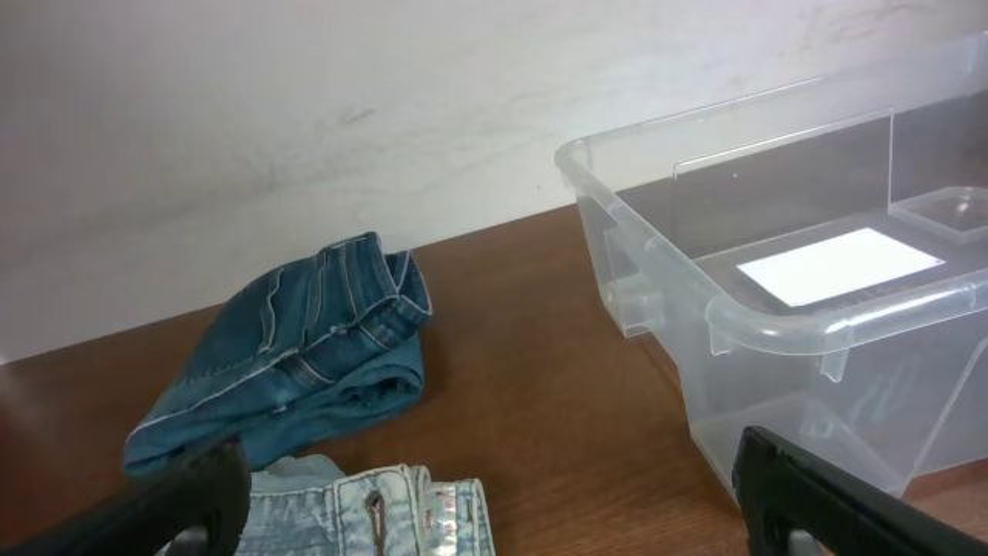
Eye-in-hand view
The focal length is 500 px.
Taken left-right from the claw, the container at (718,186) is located 18.5 cm right.
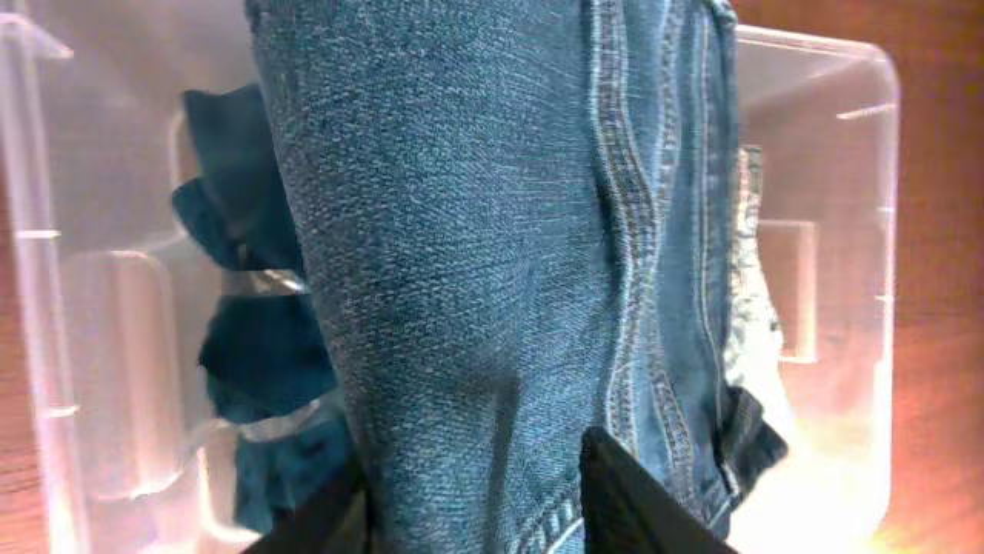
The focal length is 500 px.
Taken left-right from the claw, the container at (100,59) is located 19.8 cm left.
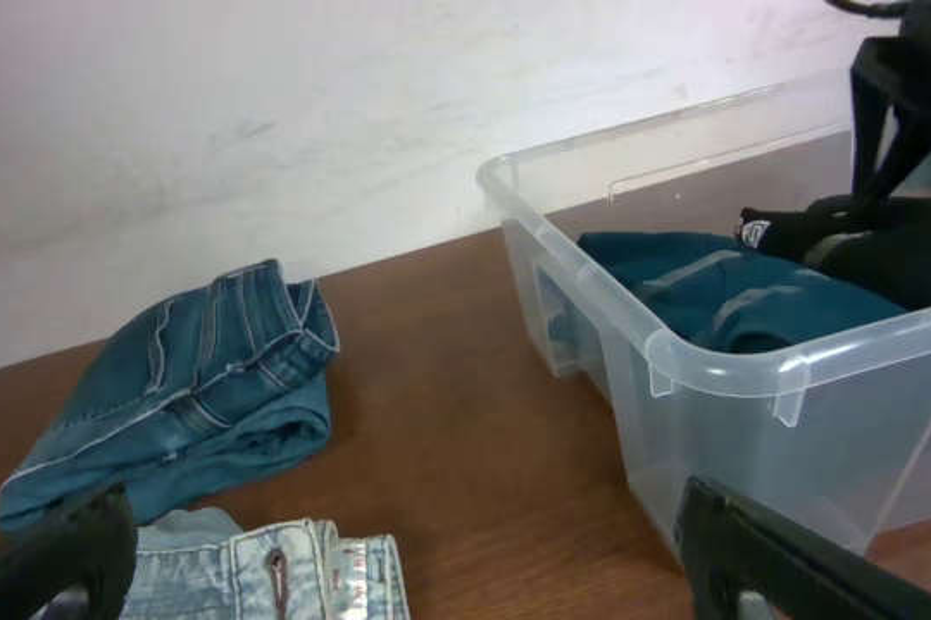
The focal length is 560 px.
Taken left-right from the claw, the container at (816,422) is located 13.5 cm right.
